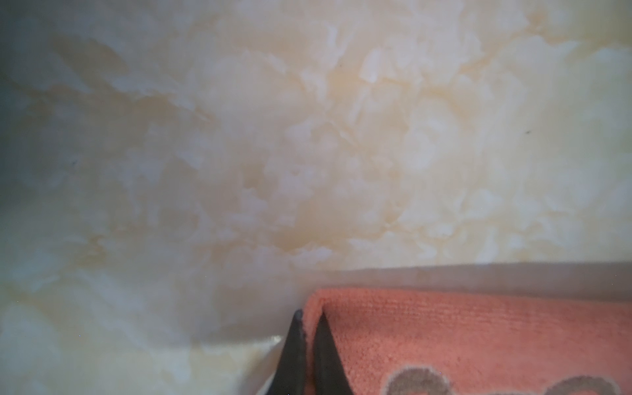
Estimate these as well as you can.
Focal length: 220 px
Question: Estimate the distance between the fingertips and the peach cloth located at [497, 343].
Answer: 8.4 cm

